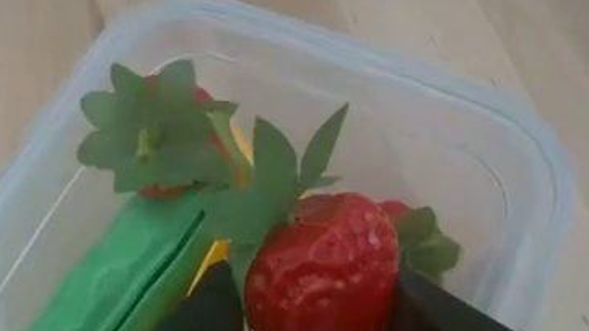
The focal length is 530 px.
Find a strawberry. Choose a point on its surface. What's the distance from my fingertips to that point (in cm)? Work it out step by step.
Where the fingertips would meet: pixel (304, 301), depth ≈ 10.9 cm
Strawberry: pixel (324, 299), depth ≈ 8.7 cm
Forward = object depth - fingertip depth = 8.7 - 10.9 = -2.2 cm
Right of the fingertips ≈ 0.1 cm
Down from the fingertips ≈ -0.4 cm
Straight-line distance = √(forward² + right² + down²) = √((-2.2)² + 0.1² + (-0.4)²) = 2.2 cm
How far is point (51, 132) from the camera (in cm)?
20.2
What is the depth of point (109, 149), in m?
0.134
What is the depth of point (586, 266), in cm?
15.7
